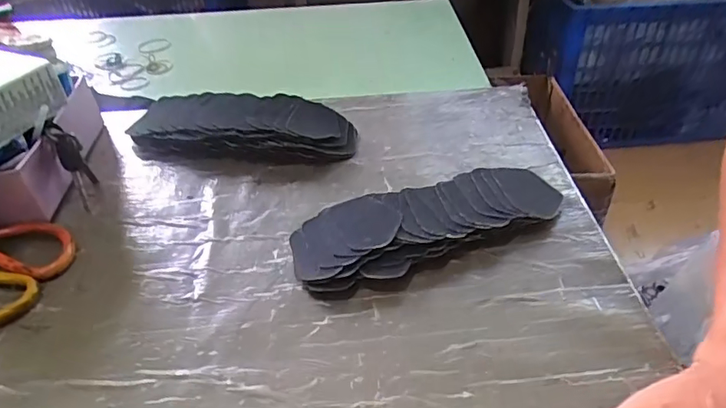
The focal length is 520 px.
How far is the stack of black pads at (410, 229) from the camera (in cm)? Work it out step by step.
Edge pixels: (293, 259), (563, 195)
Real size ≈ 22.5 cm
Apparent size = √((563 - 293)² + (259 - 195)²) = 277 px
Depth = focal length × real size / apparent size = 520 × 22.5 / 277 = 42.2 cm
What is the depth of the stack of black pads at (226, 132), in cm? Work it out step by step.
Edge pixels: (125, 132), (356, 146)
Real size ≈ 23.7 cm
Apparent size = √((356 - 125)² + (146 - 132)²) = 231 px
Depth = focal length × real size / apparent size = 520 × 23.7 / 231 = 53.4 cm
